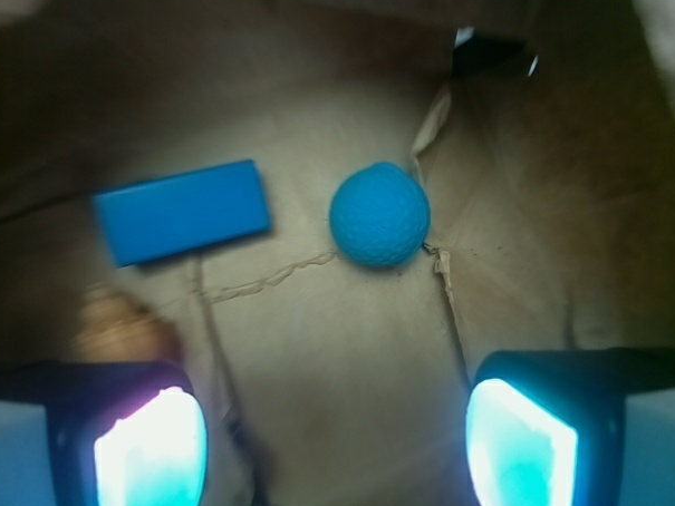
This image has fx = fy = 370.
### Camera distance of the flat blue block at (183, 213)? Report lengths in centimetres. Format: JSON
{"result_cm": 14.2}

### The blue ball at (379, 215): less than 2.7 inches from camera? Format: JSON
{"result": false}

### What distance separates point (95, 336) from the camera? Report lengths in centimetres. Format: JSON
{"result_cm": 12.3}

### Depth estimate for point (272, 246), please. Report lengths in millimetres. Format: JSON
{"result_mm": 162}

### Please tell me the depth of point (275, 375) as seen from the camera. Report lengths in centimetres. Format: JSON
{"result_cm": 15.6}

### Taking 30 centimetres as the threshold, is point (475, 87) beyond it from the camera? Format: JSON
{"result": false}

